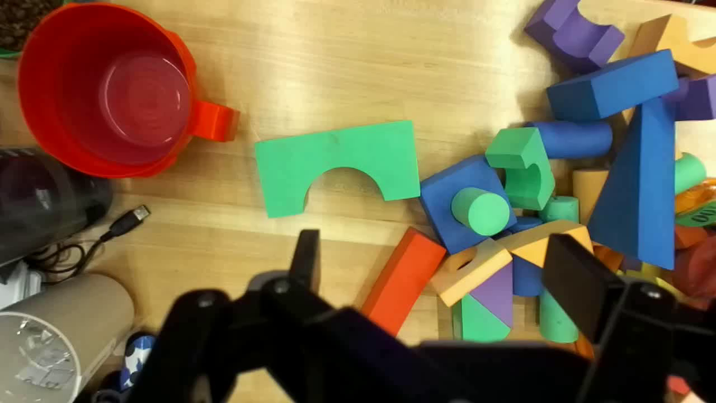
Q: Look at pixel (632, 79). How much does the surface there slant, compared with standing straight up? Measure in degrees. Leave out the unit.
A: 86
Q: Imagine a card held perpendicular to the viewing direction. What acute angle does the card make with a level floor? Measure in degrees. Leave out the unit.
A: 10
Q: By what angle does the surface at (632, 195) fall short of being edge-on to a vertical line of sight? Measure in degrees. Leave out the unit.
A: 2
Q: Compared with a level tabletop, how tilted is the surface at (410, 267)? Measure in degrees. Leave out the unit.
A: 2
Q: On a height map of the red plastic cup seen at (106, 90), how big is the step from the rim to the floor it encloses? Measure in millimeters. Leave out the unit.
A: 75
